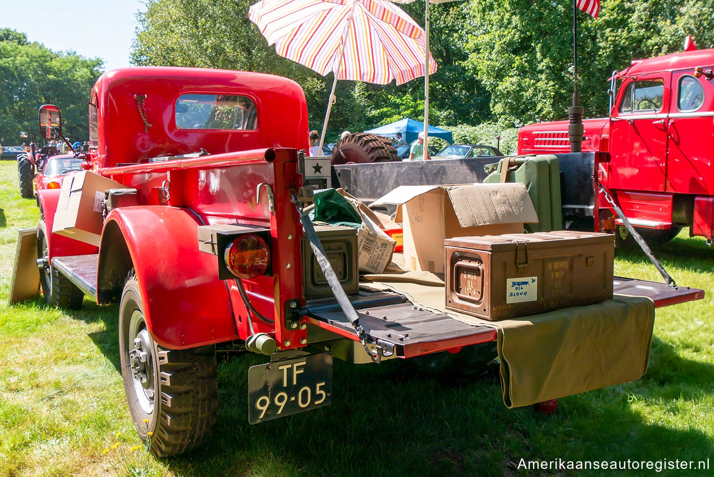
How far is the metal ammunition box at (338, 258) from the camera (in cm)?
230.7
